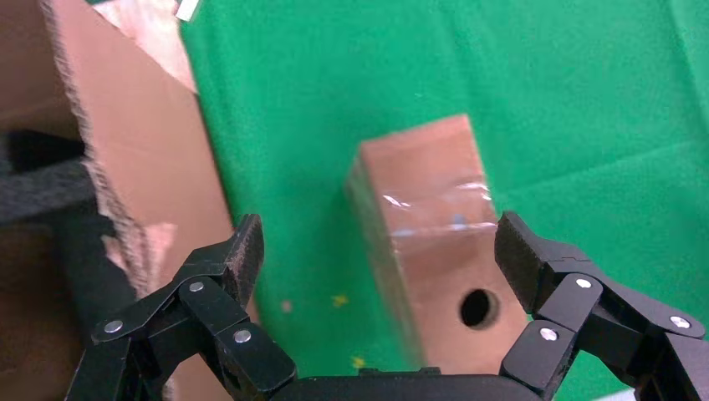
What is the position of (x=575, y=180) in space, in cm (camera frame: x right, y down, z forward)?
(19.8, -2.2, 32.5)

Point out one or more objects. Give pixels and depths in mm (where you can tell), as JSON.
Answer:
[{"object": "box", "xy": [426, 209], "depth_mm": 149}, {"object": "carton", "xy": [142, 142]}]

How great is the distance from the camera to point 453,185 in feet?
0.493

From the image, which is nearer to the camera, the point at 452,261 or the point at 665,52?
the point at 452,261

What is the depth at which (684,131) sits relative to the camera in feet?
1.050

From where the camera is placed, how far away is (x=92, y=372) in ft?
0.257

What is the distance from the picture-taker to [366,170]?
0.151m

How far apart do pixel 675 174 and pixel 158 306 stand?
40.9 centimetres

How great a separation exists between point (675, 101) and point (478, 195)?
302 millimetres

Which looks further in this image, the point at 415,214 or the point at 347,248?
the point at 347,248

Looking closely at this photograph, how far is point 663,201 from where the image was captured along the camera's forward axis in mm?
322

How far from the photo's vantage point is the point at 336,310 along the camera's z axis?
33.1 centimetres

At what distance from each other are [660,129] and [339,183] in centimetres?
29.0

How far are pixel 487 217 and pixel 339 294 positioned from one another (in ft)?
0.677

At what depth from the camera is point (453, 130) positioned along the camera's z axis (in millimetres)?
152

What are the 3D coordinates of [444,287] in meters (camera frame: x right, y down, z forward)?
(0.037, 0.034, 0.150)

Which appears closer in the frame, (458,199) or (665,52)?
(458,199)

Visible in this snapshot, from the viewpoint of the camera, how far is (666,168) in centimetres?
32.1
